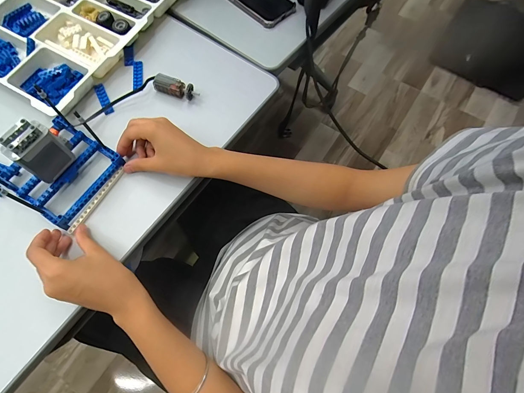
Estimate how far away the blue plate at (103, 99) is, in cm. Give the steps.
Opposite edges: (97, 84), (110, 113)
Real size ~ 5.4 cm
Size in pixels = sqrt((110 - 97)**2 + (113 - 84)**2) = 32 px
Focal length ~ 260 px
Distance = focal length * real size / size in pixels = 260 * 5.4 / 32 = 43.9 cm
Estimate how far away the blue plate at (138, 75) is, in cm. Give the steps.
Opposite edges: (136, 60), (136, 88)
Real size ~ 4.9 cm
Size in pixels = 88 - 60 = 28 px
Distance = focal length * real size / size in pixels = 260 * 4.9 / 28 = 45.5 cm
